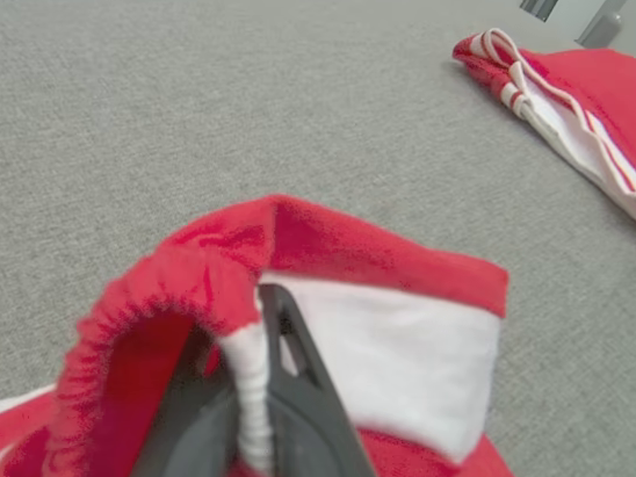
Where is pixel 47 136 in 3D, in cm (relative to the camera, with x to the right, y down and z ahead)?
(-10.6, -4.0, 21.5)

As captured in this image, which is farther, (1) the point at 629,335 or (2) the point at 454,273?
(1) the point at 629,335

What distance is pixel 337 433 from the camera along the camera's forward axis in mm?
72

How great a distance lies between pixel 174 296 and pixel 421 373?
0.191 ft

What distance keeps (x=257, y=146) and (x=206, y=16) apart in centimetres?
12.9

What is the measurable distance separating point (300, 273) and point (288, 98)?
0.191 m

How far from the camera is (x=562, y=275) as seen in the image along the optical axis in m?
0.261

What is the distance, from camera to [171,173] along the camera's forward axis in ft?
0.724

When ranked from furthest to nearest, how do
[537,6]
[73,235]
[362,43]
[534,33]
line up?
[537,6], [534,33], [362,43], [73,235]

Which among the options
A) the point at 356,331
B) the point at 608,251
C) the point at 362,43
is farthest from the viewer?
the point at 362,43

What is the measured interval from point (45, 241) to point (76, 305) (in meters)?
0.028

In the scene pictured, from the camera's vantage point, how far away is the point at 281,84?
0.296 m

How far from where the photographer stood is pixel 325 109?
0.290m

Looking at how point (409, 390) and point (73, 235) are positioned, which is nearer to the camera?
point (409, 390)

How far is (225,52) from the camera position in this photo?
305 mm

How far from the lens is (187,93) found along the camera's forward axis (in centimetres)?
26.4

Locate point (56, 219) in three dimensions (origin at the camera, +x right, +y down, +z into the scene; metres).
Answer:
(-0.089, -0.006, 0.187)

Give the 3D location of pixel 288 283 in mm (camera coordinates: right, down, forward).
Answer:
(-6, 9, 111)

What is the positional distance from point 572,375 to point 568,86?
0.674ft

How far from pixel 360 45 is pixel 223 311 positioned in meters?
0.314

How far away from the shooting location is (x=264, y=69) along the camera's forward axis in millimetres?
302

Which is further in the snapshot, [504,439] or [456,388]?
[504,439]

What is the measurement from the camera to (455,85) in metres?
0.362
